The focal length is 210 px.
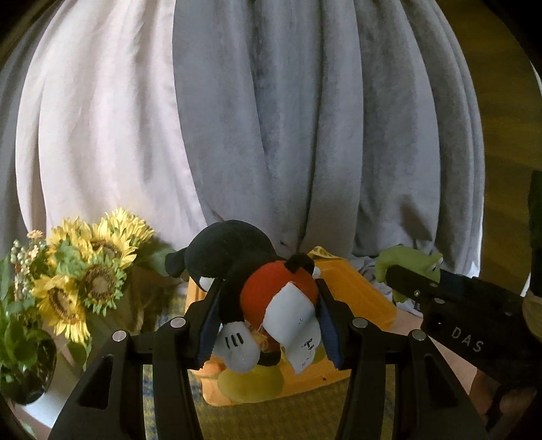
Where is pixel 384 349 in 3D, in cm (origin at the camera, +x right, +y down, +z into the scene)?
(4.5, 4.6, 6.2)

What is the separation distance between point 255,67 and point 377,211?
392 millimetres

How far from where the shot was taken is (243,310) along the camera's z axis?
0.337 ft

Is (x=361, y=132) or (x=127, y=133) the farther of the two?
(x=361, y=132)

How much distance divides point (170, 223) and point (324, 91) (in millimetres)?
383

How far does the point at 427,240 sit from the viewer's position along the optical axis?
0.397 metres

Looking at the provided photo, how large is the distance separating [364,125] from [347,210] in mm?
204

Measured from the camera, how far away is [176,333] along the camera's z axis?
0.067 m

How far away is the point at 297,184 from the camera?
1.258ft

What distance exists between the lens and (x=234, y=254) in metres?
0.130

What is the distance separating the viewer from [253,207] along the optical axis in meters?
0.370

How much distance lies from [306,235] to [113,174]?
40.9 centimetres

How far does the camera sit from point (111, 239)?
0.242m

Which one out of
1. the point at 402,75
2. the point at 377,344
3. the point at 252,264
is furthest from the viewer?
the point at 402,75

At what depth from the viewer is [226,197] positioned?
0.365 metres

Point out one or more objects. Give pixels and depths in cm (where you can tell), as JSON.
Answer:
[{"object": "sunflower bouquet", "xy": [85, 271]}, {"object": "orange bin", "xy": [359, 291], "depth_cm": 32.4}, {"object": "frog", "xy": [407, 264], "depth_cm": 14.3}]

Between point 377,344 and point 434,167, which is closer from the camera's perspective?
point 377,344

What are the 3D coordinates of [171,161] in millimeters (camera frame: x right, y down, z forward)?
(-197, -138, 373)
